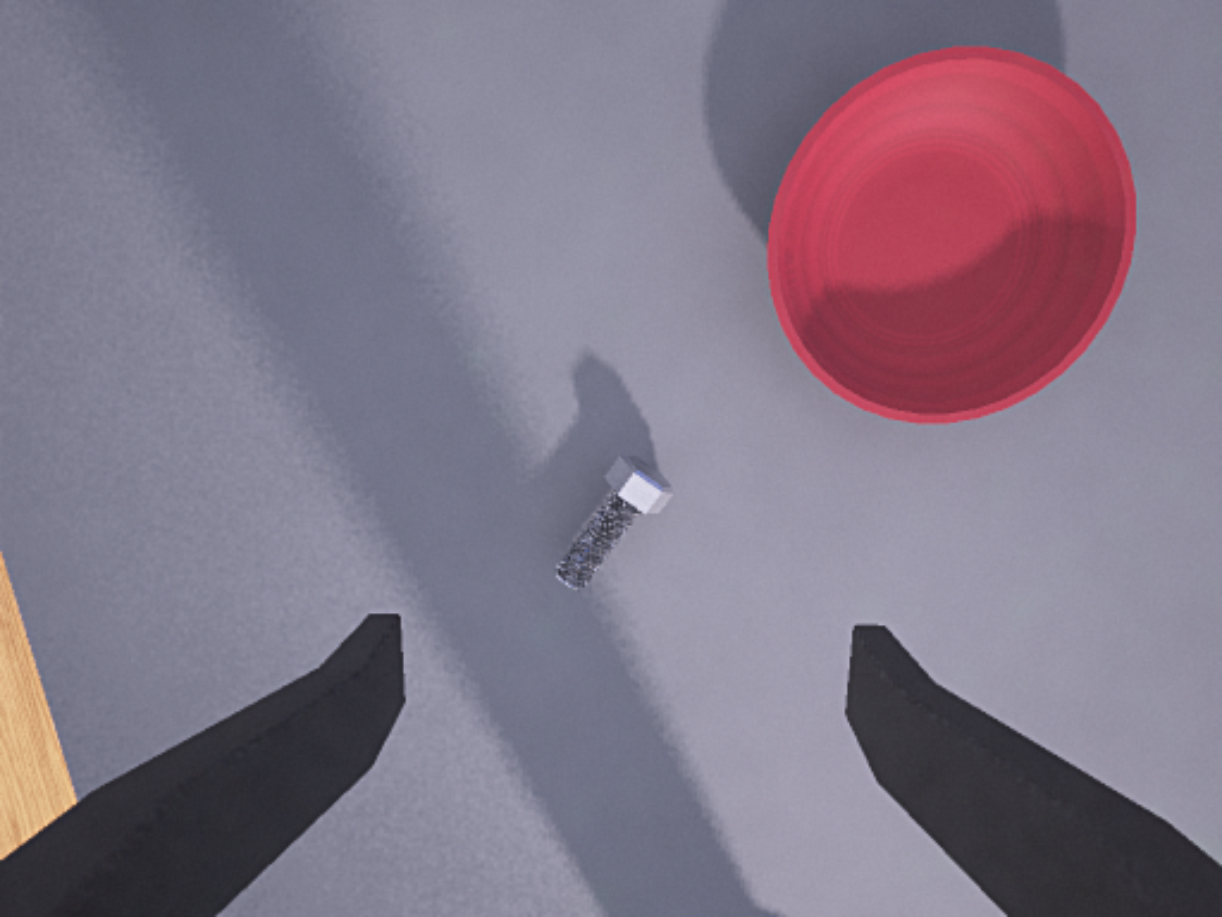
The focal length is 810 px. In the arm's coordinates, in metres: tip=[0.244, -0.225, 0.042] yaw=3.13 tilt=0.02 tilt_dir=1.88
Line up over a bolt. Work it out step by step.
Bolt: pixel (614, 517)
Spot straight below the gripper: (625, 497)
Offset right in the picture ≈ -0.004 m
Offset up in the picture ≈ -0.007 m
Picture right, in the arm's axes = (cos(yaw), sin(yaw)) = (cos(3.13), sin(3.13)) = (-1.000, 0.012)
Picture up, in the arm's axes = (-sin(yaw), cos(yaw)) = (-0.012, -1.000)
Move = offset right * picture right + offset up * picture up = -0.004 * (-1.000, 0.012) + (-0.007) * (-0.012, -1.000) = (0.004, 0.007) m
Target = tip + move = (0.244, -0.225) + (0.004, 0.007) = (0.248, -0.218) m
Distance to move = sqrt(0.004^2 + 0.007^2) = 0.008 m
Lined up to begin with (within 0.02 m)? 0.008 < 0.02, so yes
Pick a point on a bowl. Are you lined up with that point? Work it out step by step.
Bowl: pixel (951, 235)
Spot straight below the gripper: (625, 497)
Offset right in the picture ≈ 0.098 m
Offset up in the picture ≈ 0.082 m
Picture right, in the arm's axes = (cos(yaw), sin(yaw)) = (cos(3.13), sin(3.13)) = (-1.000, 0.012)
Picture up, in the arm's axes = (-sin(yaw), cos(yaw)) = (-0.012, -1.000)
Move = offset right * picture right + offset up * picture up = 0.098 * (-1.000, 0.012) + 0.082 * (-0.012, -1.000) = (-0.099, -0.081) m
Target = tip + move = (0.244, -0.225) + (-0.099, -0.081) = (0.145, -0.306) m
Distance to move = sqrt((-0.099)^2 + (-0.081)^2) = 0.128 m
Lined up (within 0.02 m)? 0.128 >= 0.02, so no
